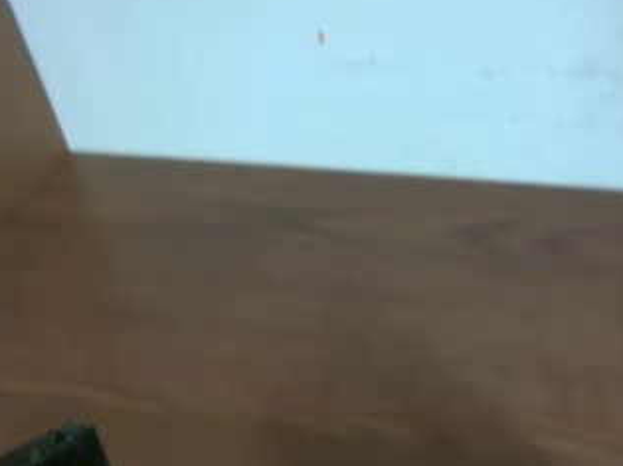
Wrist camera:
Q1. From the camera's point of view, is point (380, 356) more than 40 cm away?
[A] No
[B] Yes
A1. B

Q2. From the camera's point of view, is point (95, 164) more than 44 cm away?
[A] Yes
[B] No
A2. A

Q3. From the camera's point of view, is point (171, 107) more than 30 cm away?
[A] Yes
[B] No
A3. A

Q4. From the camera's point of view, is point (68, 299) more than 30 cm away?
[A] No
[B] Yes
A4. B

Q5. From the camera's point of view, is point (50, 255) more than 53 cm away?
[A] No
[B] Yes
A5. B

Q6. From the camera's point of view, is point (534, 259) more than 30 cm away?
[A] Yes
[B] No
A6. A

